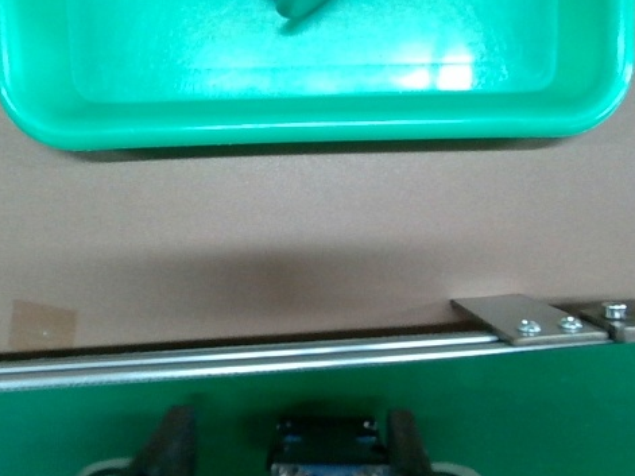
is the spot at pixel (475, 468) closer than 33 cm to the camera yes
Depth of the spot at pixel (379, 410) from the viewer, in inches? 6.7
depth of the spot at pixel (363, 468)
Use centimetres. 15.1
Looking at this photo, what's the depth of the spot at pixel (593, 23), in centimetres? 21.3
